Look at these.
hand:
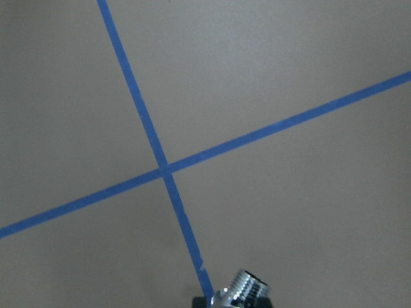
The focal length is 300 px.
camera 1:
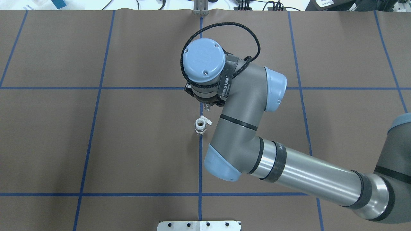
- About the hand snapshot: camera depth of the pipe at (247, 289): 16.5cm
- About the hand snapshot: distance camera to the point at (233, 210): 29.8cm
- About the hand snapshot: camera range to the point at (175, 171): 30.8cm
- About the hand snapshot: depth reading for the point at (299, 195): 29.7cm
